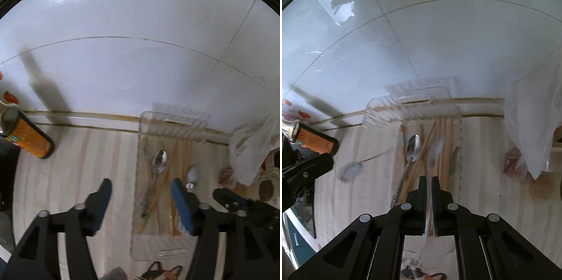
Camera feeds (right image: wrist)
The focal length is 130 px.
How far from the camera would you say the wooden chopsticks at column 447, row 142 is, in millimetres? Number only.
Answer:
256
Estimate the camera's range to the metal spoon at column 413, row 148. I need it in millimetres. Number only.
Answer:
274
I need to know: is the spot at pixel column 435, row 200 nearer the camera than the spot at pixel column 452, row 173 is?
Answer:
yes
what depth is the spot at pixel column 432, row 95 at
I need it in millimetres. Number only.
Answer:
233
